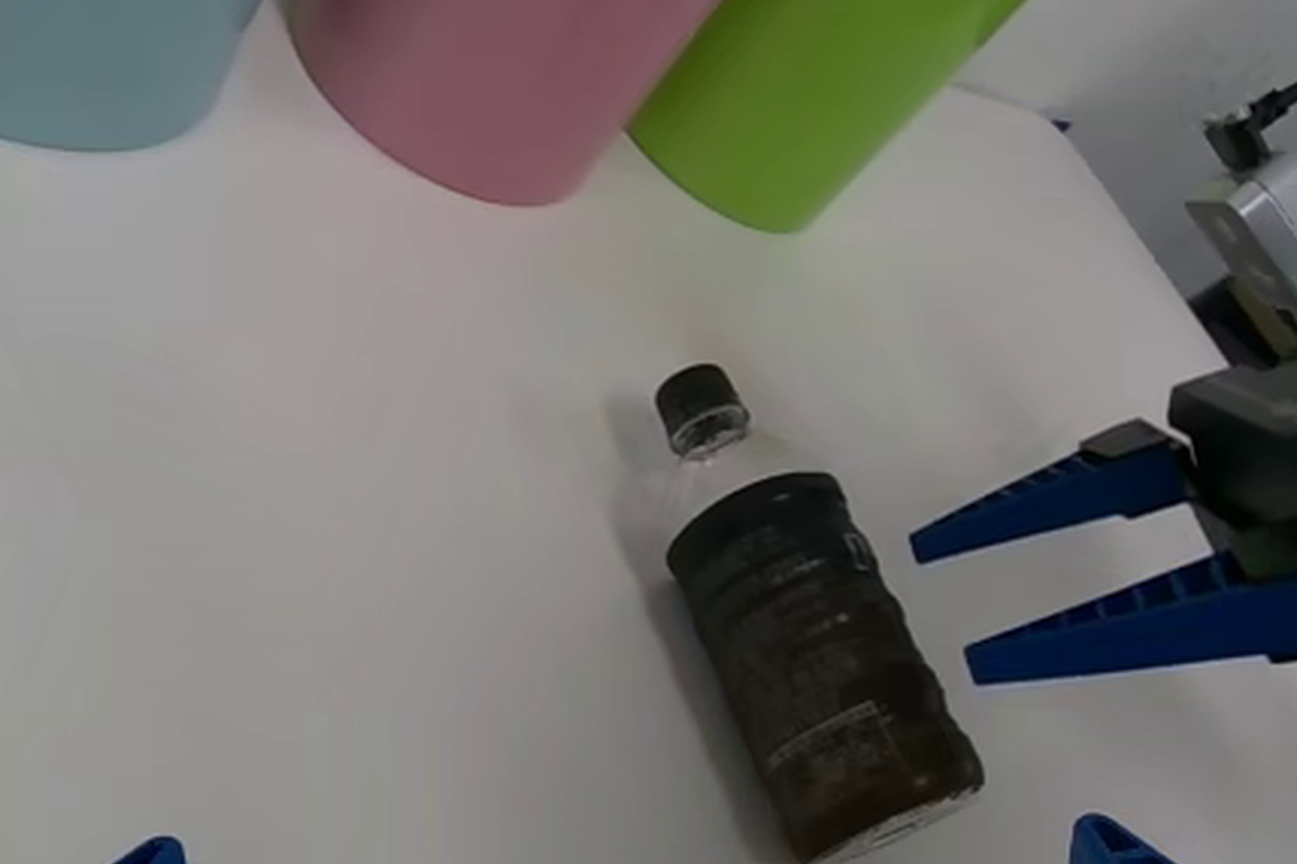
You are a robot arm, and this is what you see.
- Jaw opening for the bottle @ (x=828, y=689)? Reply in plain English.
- Maybe 6.6 centimetres.
